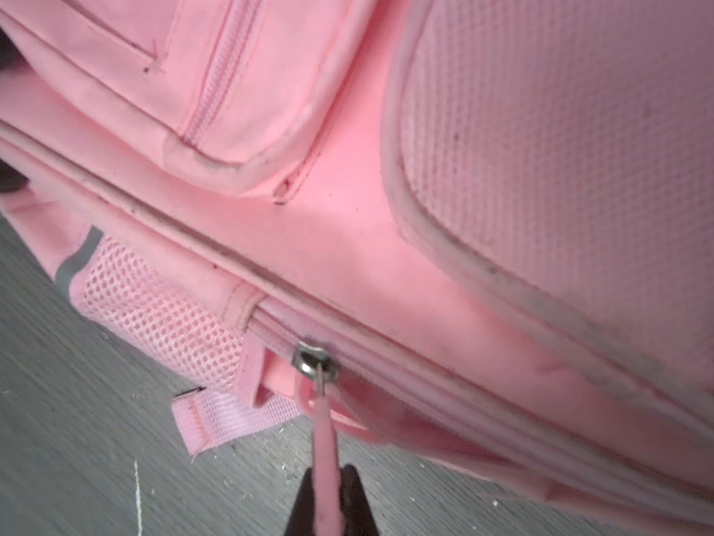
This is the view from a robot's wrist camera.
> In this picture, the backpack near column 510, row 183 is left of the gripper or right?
right
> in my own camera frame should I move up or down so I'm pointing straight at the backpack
up
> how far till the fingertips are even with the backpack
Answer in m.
approximately 0.017 m
